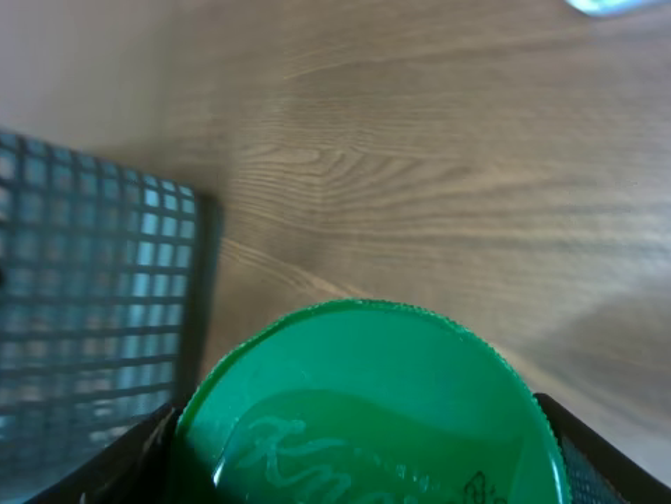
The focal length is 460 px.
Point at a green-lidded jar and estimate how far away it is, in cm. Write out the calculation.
Location: (365, 408)
Opposite edges: (190, 401), (534, 401)
Apparent size = 534 - 190 = 344 px
Physical size ≈ 5.7 cm
Depth = focal length · physical size / apparent size = 460 · 5.7 / 344 = 7.6 cm
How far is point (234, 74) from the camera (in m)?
0.623
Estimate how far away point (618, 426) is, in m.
0.251
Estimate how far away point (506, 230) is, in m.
0.312
